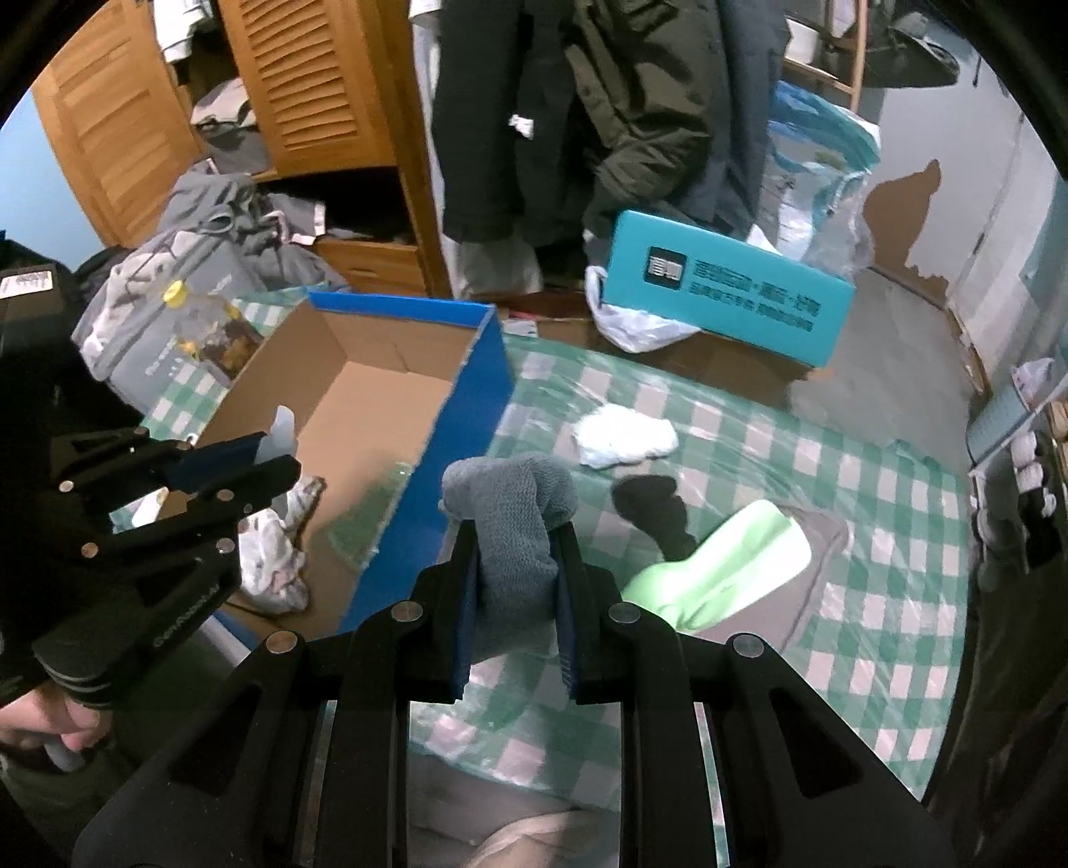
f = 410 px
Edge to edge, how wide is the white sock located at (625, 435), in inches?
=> ~2.0 in
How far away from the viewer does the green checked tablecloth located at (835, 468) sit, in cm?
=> ~33.4 cm
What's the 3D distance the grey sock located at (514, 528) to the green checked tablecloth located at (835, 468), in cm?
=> ~40.4 cm
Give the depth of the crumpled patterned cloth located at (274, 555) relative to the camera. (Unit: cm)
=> ~30.9 cm
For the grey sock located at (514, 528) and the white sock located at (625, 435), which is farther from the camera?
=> the white sock
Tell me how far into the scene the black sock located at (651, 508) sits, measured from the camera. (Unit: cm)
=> ~31.7 cm
